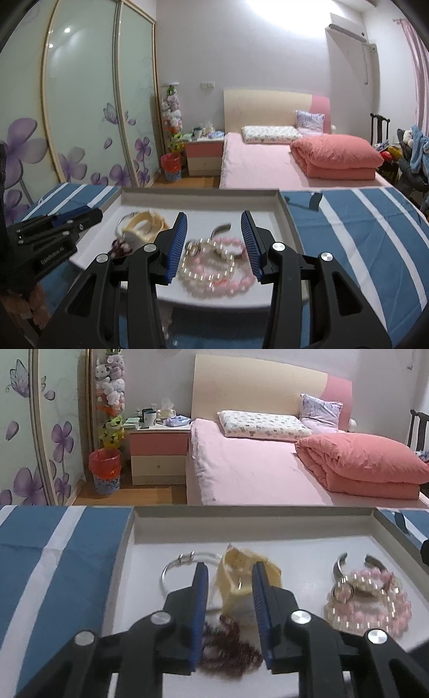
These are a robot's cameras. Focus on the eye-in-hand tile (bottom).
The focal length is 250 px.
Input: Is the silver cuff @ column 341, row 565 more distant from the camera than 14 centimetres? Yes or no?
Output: yes
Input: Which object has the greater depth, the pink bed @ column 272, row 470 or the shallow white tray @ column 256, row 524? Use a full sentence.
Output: Measured from the camera, the farther of the pink bed @ column 272, row 470 and the shallow white tray @ column 256, row 524 is the pink bed.
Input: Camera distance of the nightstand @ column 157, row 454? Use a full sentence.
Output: Measured from the camera, the nightstand @ column 157, row 454 is 174.0 centimetres away.
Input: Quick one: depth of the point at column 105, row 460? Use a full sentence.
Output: The point at column 105, row 460 has a depth from the camera of 160.8 centimetres.
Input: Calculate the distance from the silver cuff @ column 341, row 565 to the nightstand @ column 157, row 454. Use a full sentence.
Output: The straight-line distance between the silver cuff @ column 341, row 565 and the nightstand @ column 157, row 454 is 167.8 centimetres.
